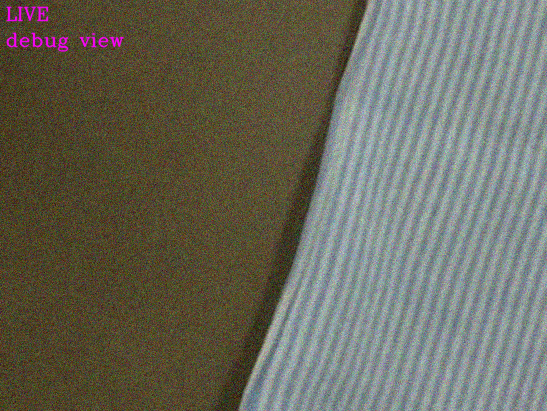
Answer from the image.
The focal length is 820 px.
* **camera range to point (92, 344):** 15.3 centimetres.
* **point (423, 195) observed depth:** 15.2 centimetres.
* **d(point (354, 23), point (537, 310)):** 6.3 centimetres.
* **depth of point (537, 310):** 15.3 centimetres.
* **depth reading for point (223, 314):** 15.3 centimetres.
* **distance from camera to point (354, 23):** 15.3 centimetres.
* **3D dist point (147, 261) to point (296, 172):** 3.2 centimetres.
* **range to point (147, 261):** 15.2 centimetres.
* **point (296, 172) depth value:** 15.3 centimetres.
